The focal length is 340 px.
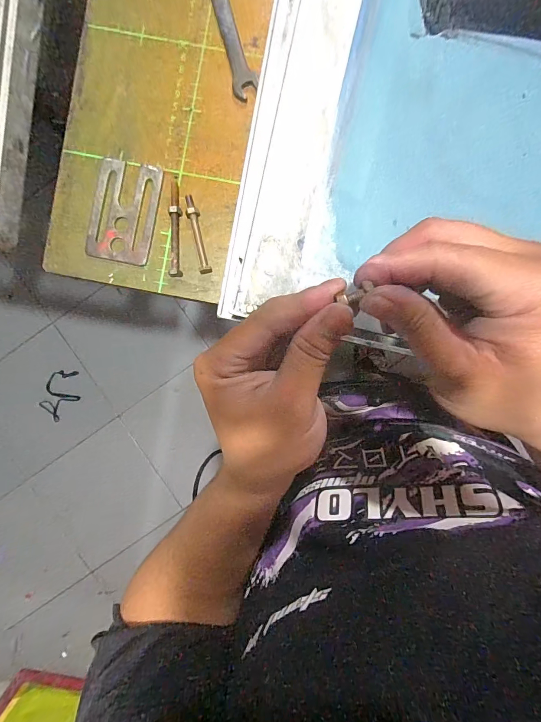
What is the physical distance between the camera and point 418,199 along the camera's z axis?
24.3 cm

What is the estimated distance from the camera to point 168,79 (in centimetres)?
28.0

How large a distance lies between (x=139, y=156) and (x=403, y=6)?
0.212 m

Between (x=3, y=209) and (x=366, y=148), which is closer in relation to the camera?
(x=366, y=148)

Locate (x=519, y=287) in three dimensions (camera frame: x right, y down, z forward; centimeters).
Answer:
(8.8, -2.6, 12.2)

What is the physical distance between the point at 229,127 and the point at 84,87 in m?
0.124

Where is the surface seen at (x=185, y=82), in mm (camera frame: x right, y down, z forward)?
(-69, -226, 280)

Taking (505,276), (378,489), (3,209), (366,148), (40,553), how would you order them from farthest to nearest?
1. (40,553)
2. (3,209)
3. (366,148)
4. (378,489)
5. (505,276)

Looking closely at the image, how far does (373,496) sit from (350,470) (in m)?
0.021

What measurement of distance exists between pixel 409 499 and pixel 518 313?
0.433 feet

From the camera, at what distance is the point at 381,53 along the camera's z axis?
0.760ft

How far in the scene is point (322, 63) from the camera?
0.212m

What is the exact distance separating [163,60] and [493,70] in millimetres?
246

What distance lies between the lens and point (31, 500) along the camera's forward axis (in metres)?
1.306

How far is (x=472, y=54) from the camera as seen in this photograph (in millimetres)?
233

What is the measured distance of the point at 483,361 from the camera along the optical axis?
0.447 ft

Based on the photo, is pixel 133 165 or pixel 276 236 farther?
pixel 133 165

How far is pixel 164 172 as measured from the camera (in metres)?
0.281

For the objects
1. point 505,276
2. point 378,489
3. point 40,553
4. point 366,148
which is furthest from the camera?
point 40,553

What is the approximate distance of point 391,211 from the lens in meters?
0.244

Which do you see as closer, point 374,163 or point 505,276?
point 505,276

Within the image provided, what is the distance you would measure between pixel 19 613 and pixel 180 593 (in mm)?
1785

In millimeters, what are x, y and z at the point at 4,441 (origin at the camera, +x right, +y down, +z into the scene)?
(-1039, 314, 1348)
